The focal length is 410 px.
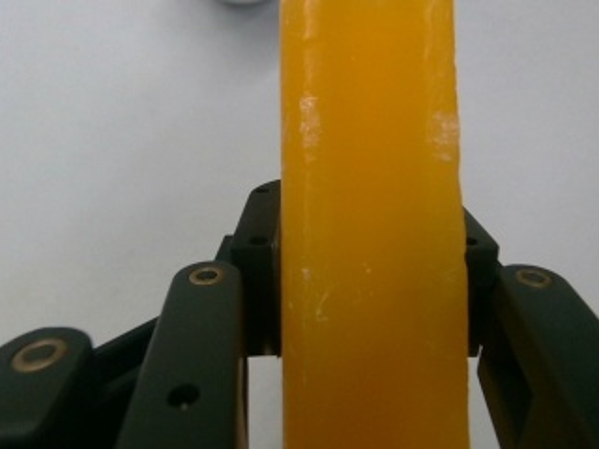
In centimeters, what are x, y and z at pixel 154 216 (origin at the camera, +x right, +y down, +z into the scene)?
(-7.4, -0.4, 21.3)

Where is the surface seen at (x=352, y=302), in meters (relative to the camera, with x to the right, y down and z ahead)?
(0.010, 0.014, 0.073)

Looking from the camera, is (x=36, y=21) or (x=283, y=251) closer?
(x=283, y=251)

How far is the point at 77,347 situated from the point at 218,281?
0.024 meters

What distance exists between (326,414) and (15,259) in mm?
203

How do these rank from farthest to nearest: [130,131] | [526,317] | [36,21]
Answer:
1. [36,21]
2. [130,131]
3. [526,317]

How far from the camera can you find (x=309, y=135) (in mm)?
76

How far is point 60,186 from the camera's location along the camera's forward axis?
0.722ft

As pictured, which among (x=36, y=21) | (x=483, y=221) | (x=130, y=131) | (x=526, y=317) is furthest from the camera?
(x=36, y=21)

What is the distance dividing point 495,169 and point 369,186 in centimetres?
16.5

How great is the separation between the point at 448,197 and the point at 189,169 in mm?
169

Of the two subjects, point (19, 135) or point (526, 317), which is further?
point (19, 135)

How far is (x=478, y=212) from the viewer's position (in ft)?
0.672

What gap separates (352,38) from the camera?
0.077 meters

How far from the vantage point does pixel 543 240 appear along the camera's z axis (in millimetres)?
199

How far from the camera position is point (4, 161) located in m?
0.225

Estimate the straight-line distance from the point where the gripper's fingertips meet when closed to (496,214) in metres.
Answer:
0.133

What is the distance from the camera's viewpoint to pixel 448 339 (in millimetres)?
73

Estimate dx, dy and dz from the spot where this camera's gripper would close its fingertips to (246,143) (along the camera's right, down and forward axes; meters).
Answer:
(-0.039, -0.039, 0.114)

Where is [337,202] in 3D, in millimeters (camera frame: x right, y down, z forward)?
(7, -4, 75)

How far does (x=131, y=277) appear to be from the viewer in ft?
0.673

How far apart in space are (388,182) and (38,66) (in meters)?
0.249

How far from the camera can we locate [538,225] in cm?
20.1

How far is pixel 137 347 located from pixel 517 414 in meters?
0.067

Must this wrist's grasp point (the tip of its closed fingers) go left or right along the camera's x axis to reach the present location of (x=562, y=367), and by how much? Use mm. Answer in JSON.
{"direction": "right", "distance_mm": 26}

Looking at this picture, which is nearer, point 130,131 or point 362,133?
point 362,133

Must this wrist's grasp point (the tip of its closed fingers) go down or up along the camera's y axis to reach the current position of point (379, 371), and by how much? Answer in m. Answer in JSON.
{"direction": "down", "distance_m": 0.031}
